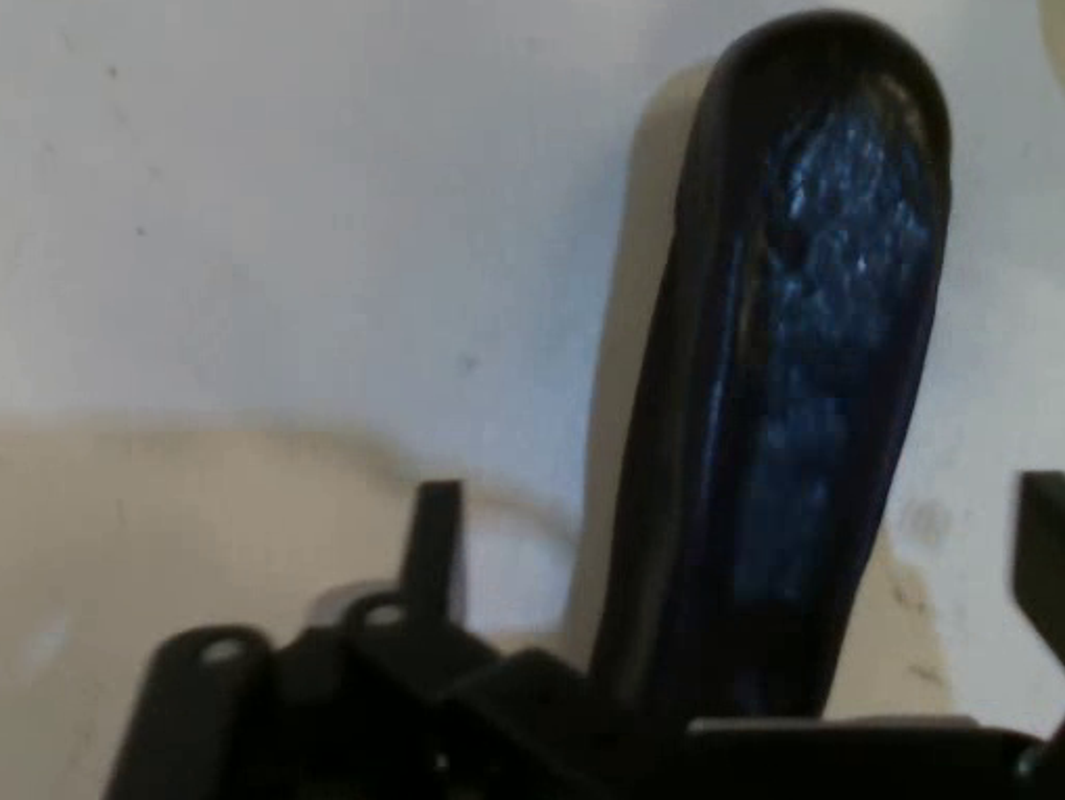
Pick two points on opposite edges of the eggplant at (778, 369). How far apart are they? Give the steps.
True size ~ 4.4 cm
Edges: (648, 343), (915, 398)
Apparent size = sqrt((915 - 648)**2 + (398 - 343)**2) = 273 px
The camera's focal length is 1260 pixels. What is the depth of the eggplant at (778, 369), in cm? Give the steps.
Depth = focal length * true size / apparent size = 1260 * 4.4 / 273 = 20.3 cm
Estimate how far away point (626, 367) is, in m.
0.229
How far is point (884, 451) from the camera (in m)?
0.204
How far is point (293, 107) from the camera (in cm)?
22.9
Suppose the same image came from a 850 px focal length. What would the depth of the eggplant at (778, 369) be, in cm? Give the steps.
Depth = focal length * true size / apparent size = 850 * 4.4 / 273 = 13.7 cm
